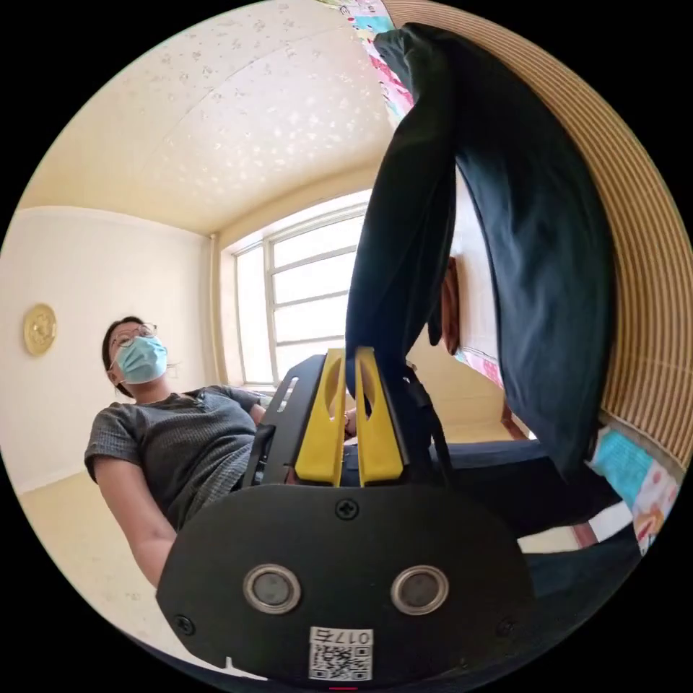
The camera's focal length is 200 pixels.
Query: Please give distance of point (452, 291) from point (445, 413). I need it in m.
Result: 1.563
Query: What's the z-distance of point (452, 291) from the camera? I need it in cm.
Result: 66.9
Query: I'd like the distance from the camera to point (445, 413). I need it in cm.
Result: 184.4
